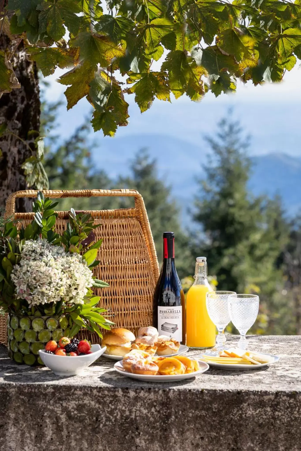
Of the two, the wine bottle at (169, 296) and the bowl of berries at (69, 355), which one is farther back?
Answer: The farther one is the wine bottle.
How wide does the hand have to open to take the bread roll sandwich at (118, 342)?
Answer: Just about 8.8 centimetres.
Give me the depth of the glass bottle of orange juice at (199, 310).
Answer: 222.6 centimetres.
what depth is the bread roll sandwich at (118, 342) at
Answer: 210.3 centimetres or so.
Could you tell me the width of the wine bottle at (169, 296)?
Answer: Roughly 8.3 centimetres.
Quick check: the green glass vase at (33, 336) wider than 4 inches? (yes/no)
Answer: yes
